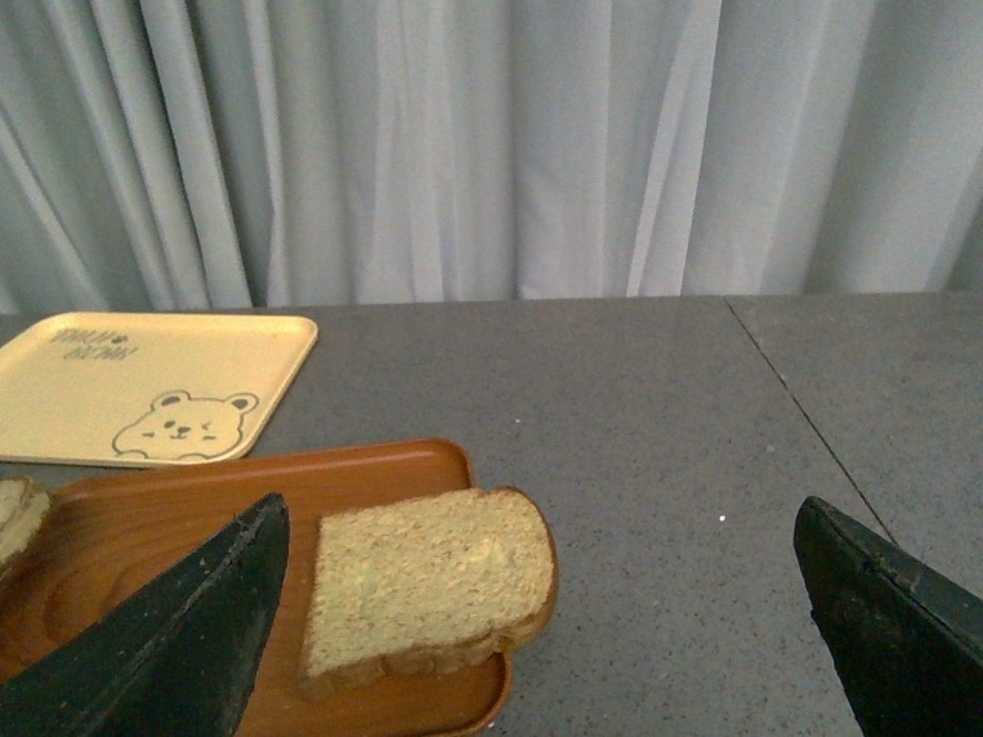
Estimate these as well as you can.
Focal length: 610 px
(1) Along the gripper's pointing direction, how far is the fingertip plane from the wooden tray located at (120, 528) in cm? Roughly is fine. Tell me briefly.
Solution: Something like 23 cm.
(2) Work out how much the end effector should move sideways and vertically to point at the wooden tray located at (120, 528). Give it in cm. Roughly is fine. Answer in a sentence.
Solution: Shift 26 cm left and 23 cm down.
